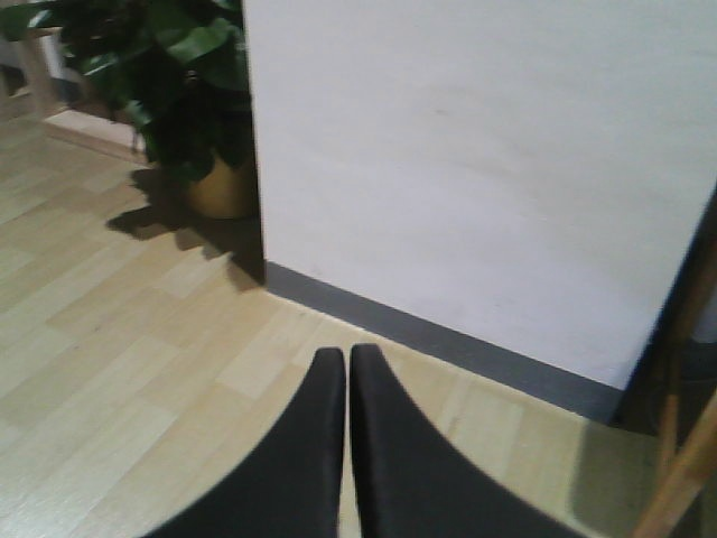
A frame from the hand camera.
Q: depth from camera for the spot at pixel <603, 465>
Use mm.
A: 1146 millimetres
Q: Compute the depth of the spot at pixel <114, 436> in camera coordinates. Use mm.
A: 1174 millimetres
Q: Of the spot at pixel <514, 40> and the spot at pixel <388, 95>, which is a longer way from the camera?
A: The spot at pixel <388, 95>
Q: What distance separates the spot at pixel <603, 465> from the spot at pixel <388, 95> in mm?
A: 867 millimetres
